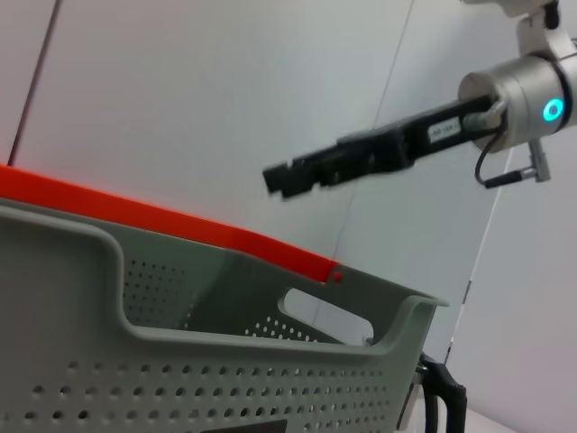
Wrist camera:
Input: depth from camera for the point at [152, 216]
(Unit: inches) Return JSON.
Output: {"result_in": 19.7}
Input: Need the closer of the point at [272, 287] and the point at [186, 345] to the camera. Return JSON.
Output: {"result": "point at [186, 345]"}
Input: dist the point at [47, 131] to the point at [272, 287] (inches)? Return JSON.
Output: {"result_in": 9.5}
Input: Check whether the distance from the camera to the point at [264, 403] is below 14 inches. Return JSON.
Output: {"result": true}
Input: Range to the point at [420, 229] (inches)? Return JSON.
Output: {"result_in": 32.1}
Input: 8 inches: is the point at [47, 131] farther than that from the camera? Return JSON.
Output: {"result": true}
